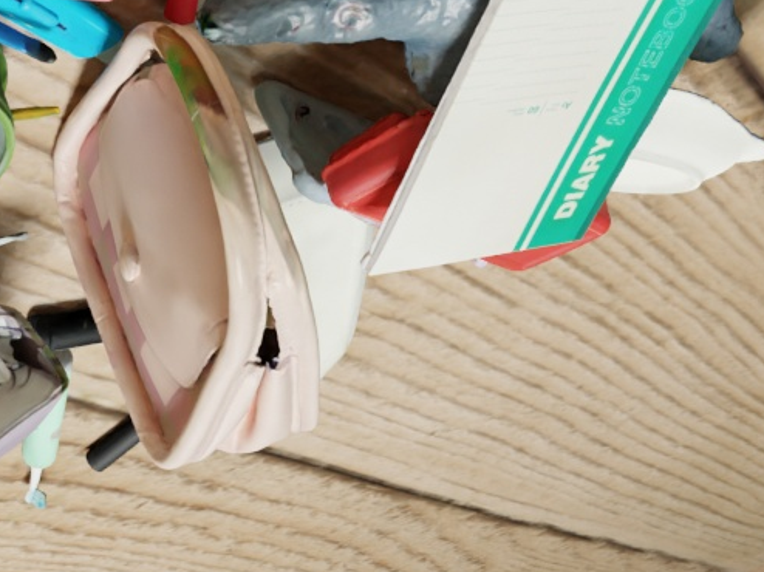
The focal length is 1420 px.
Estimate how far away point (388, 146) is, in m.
0.752
